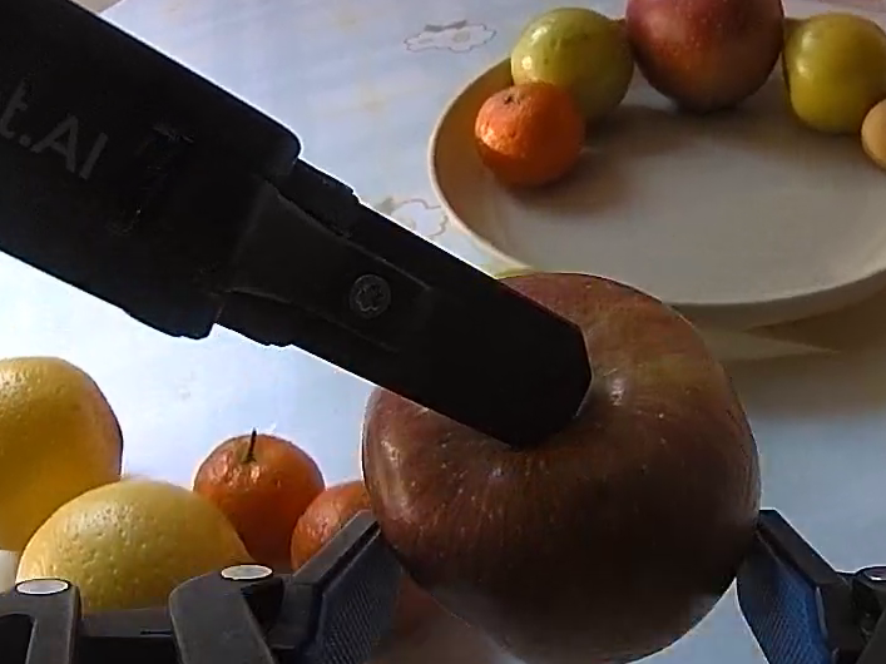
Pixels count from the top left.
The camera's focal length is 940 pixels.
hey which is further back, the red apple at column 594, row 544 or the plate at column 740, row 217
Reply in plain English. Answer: Looks like the plate.
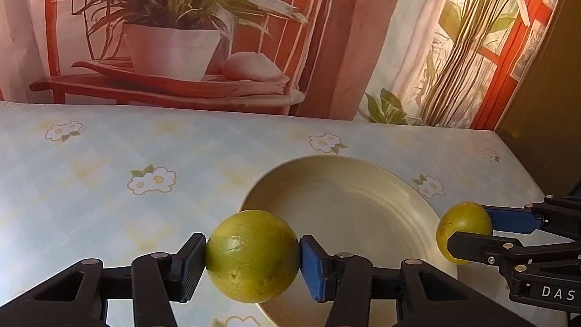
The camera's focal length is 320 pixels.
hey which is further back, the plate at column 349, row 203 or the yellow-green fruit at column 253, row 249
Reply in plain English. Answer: Looks like the plate.
